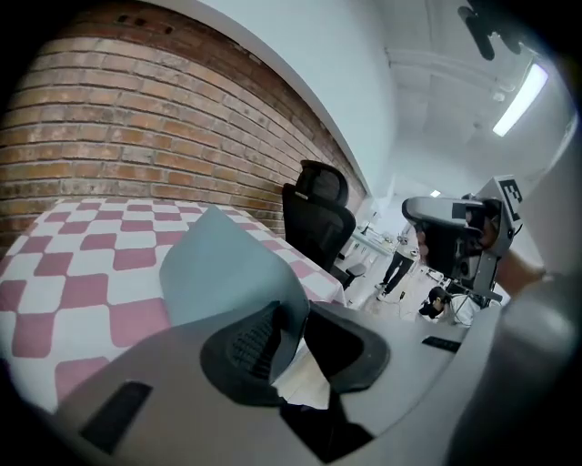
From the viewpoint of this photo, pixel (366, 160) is 1.32 m away.
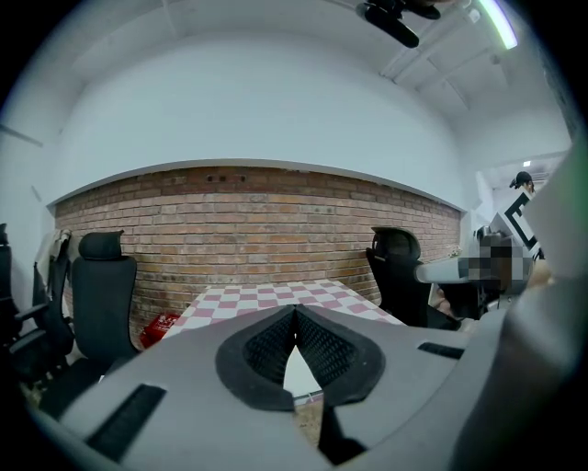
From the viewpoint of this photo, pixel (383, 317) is 0.43 m away.
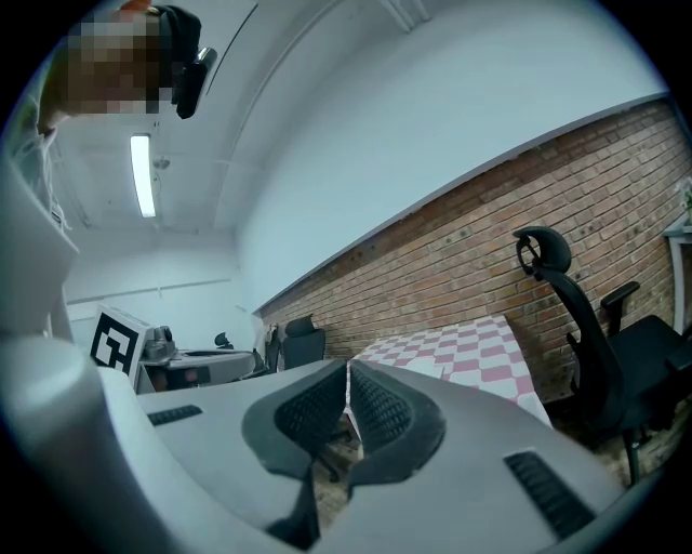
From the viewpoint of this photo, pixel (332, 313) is 1.42 m away.
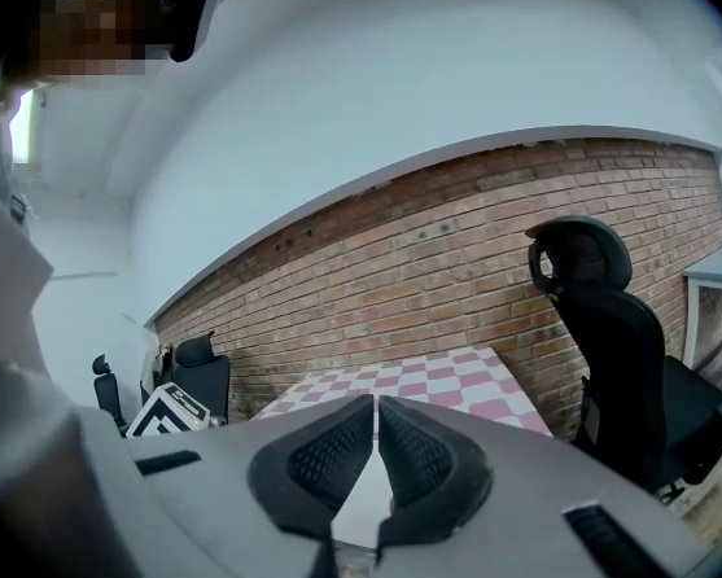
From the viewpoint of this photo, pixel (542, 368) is 0.54 m away.
